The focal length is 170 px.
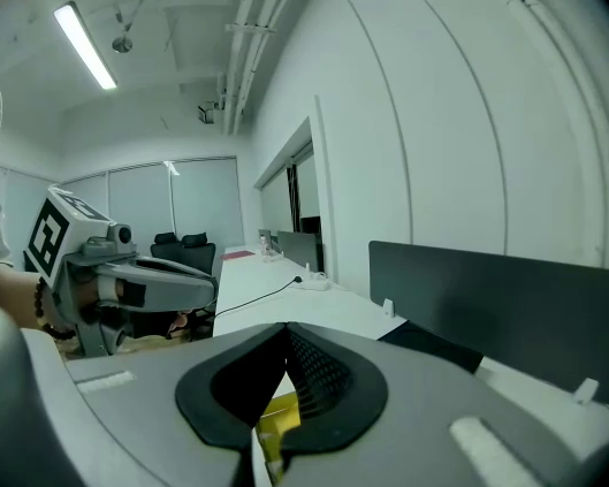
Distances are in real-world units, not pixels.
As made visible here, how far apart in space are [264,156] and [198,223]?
161.4 cm

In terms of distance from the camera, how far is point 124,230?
0.131m

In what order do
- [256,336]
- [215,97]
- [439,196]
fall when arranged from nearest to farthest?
[256,336]
[439,196]
[215,97]

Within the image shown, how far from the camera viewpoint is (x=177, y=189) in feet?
7.986

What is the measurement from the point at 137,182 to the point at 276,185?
8.104 ft

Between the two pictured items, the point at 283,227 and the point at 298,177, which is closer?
the point at 298,177

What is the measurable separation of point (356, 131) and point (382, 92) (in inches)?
8.35

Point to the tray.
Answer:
(278, 416)

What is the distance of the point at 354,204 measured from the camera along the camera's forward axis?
829mm

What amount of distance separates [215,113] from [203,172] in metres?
1.091

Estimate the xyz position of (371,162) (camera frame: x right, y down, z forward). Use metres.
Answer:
(0.290, -0.340, 0.684)

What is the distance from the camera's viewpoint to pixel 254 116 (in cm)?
243.8

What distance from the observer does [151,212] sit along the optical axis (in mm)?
2250

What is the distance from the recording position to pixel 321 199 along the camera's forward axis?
101.9cm

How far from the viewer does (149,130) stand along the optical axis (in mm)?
2032

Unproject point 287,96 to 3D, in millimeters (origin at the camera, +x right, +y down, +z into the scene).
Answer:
(-126, -1324, 1266)

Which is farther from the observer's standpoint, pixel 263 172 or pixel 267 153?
pixel 263 172

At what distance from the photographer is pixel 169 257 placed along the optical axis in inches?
86.84
